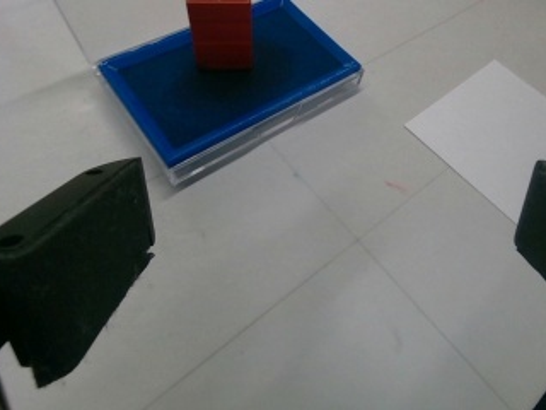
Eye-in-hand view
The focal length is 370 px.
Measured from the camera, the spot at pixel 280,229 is 19.1 centimetres away.
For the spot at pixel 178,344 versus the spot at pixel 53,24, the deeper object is the spot at pixel 53,24.
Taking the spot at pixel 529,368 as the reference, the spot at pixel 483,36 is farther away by 10.9 centimetres.
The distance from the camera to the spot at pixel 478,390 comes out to 15.7 centimetres.
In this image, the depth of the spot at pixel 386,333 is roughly 16.7 centimetres.
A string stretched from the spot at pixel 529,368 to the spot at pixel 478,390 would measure 2.9 centimetres.
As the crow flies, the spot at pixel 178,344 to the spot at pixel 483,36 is 29.8 centimetres.
